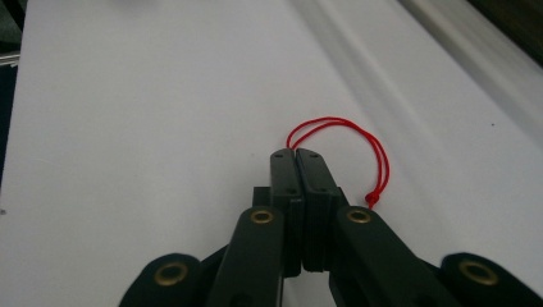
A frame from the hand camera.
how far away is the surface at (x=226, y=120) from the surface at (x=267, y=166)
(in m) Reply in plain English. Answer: The distance of the surface at (x=267, y=166) from the surface at (x=226, y=120) is about 0.030 meters.
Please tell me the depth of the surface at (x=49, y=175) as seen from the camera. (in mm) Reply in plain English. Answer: In this image, the depth of the surface at (x=49, y=175) is roughly 112 millimeters.
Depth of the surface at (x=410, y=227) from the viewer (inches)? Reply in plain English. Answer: Along the camera's viewing axis, the surface at (x=410, y=227) is 4.3 inches out.
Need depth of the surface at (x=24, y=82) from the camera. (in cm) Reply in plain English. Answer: The surface at (x=24, y=82) has a depth from the camera of 13.4 centimeters.
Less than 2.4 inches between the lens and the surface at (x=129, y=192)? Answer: No
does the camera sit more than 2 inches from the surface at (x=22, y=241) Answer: Yes
